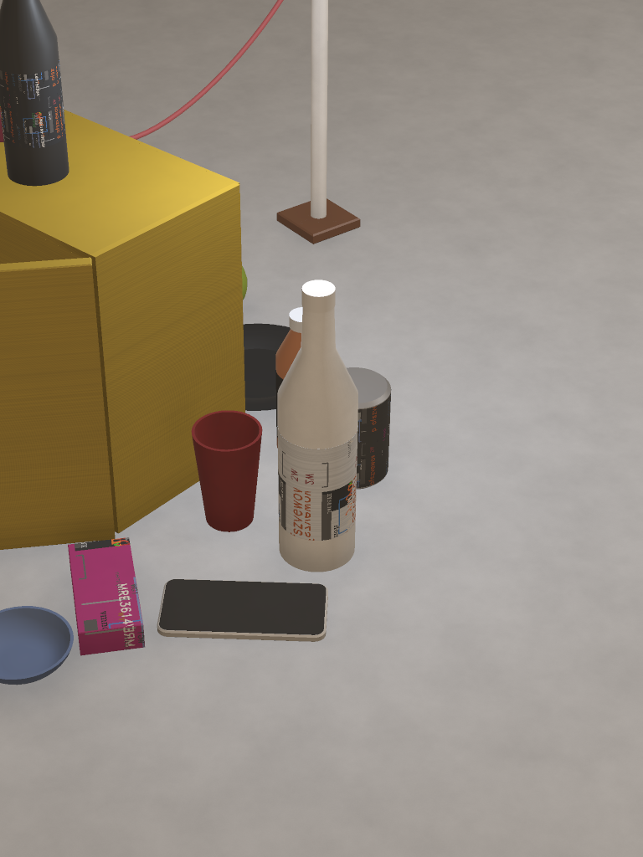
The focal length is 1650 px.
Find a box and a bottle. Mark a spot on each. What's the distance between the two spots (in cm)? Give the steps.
Box: at (105, 597), depth ≈ 154.8 cm
Bottle: at (317, 443), depth ≈ 153.3 cm
Difference in the image plane ≈ 24.5 cm
Depth difference = 154.8 - 153.3 = 1.5 cm
Total distance = √(difference in the image plane² + depth difference²) = √(24.5² + 1.5²) = 24.5 cm
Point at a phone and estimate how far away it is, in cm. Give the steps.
Pixel: (244, 610)
Edges: (159, 607), (327, 613)
Apparent size = √((327 - 159)² + (613 - 607)²) = 168 px
Actual size ≈ 15.9 cm
Depth = focal length · actual size / apparent size = 1650 · 15.9 / 168 = 156.2 cm
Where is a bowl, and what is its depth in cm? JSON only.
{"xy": [32, 644], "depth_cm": 153.1}
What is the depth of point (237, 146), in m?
2.396
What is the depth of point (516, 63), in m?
2.648
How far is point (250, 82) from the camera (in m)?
2.580
